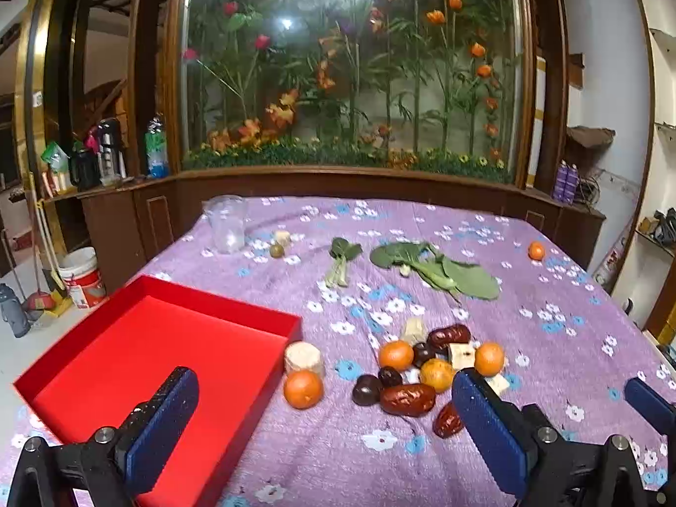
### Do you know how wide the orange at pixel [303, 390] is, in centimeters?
roughly 3.3 centimeters

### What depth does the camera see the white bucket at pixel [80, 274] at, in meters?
roughly 1.375 meters

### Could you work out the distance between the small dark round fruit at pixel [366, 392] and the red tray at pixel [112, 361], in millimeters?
roughly 264 millimeters

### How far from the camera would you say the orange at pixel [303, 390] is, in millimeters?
roughly 233 millimeters

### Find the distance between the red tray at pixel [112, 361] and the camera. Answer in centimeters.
roughly 25.6 centimeters

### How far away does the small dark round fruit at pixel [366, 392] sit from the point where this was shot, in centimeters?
roughly 24.2 centimeters

